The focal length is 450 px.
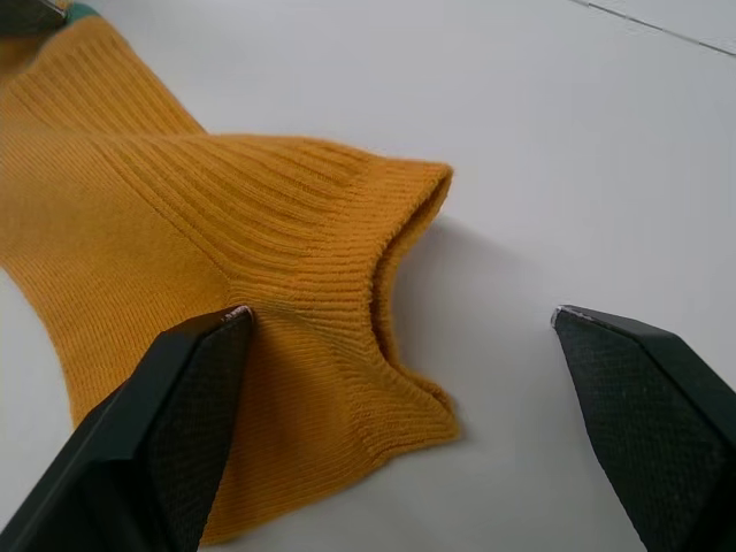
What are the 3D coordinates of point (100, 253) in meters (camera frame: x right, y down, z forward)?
(-0.065, -0.005, 0.108)

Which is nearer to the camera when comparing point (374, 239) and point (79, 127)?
point (374, 239)

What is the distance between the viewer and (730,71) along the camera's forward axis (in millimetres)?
146

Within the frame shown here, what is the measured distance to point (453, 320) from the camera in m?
0.102

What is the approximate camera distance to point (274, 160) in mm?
101

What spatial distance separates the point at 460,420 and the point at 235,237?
6.3 centimetres

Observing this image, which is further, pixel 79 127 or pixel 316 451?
pixel 79 127

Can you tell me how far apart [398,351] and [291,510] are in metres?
0.038

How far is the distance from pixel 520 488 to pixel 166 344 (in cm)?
7.1

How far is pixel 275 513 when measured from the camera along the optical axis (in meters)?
0.088

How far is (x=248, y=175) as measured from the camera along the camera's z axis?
0.336 feet

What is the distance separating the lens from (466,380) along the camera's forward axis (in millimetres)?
96

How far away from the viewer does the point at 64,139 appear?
118 millimetres

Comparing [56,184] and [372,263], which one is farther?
[56,184]

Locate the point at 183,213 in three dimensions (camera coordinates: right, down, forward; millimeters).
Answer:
(-43, -14, 105)

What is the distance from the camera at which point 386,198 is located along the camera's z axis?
3.66 inches

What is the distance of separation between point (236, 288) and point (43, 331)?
0.047 meters

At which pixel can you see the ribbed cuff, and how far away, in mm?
(380, 246), 88 mm
